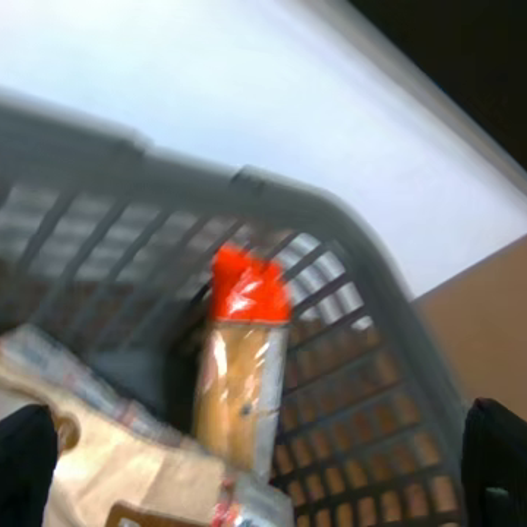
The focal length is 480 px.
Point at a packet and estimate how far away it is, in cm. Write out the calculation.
Position in the image: (237, 395)
Edge pixels: (202, 357), (282, 367)
Apparent size = sqrt((282 - 202)^2 + (367 - 357)^2) = 81 px
Physical size: about 7.7 cm
Depth = focal length * physical size / apparent size = 480 * 7.7 / 81 = 45.6 cm
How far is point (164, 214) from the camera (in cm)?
33.6
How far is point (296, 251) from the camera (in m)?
0.44
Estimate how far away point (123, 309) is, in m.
0.42
